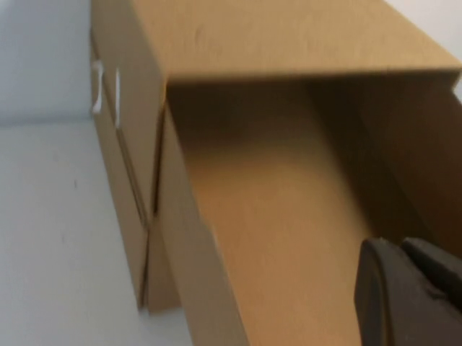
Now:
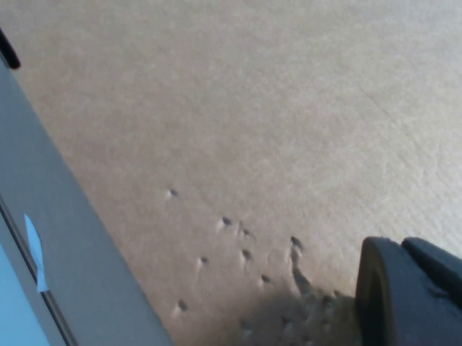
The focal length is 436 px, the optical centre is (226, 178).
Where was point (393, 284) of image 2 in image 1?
on the gripper
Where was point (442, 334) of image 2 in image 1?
on the gripper
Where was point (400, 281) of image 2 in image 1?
on the gripper
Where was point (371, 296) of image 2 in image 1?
on the gripper
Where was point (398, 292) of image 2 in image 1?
on the gripper
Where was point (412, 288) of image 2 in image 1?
on the gripper
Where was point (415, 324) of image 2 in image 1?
on the gripper
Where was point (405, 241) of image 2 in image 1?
on the gripper
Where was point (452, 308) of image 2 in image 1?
on the gripper
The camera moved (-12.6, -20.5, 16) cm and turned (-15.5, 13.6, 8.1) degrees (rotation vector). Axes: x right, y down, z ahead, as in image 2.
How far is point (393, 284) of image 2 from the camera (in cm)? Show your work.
Same point in image 1: it moves with the camera, so can't triangulate
Depth ≈ 8.9 cm
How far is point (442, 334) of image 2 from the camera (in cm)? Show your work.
Same point in image 1: it moves with the camera, so can't triangulate
Depth ≈ 7.3 cm
